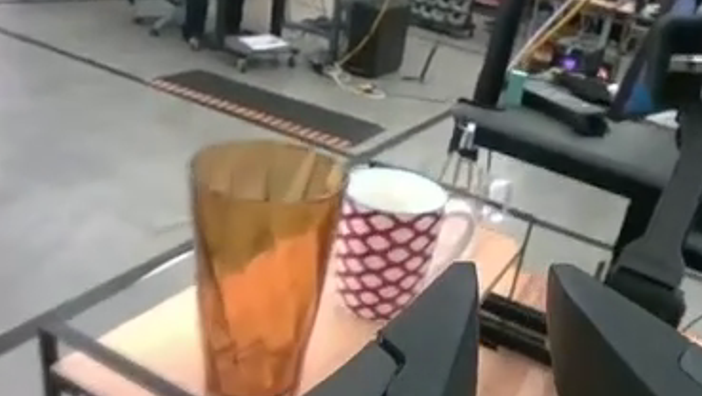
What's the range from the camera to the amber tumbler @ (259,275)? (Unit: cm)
35.5 centimeters

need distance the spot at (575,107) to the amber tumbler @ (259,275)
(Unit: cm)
88.7 centimeters

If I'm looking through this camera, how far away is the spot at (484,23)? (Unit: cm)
543.3 centimeters

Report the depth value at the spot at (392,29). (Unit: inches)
186.0 inches

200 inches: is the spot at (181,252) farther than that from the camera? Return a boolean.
false

